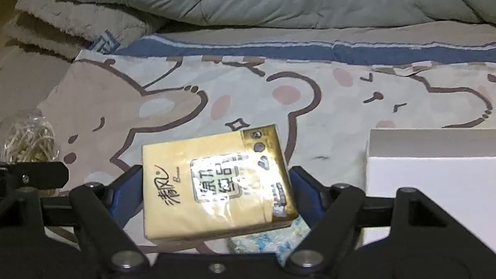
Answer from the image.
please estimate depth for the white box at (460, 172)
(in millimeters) 293
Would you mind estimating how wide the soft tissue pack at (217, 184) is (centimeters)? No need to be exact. 6
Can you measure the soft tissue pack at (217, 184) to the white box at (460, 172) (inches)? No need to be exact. 14
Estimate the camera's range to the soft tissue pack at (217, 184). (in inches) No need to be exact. 5
